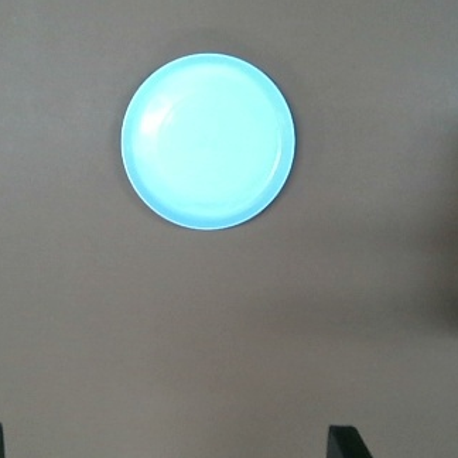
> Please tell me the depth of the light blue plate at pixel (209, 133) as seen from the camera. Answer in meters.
0.595 meters
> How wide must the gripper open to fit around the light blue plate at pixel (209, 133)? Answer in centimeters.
18.5 centimeters
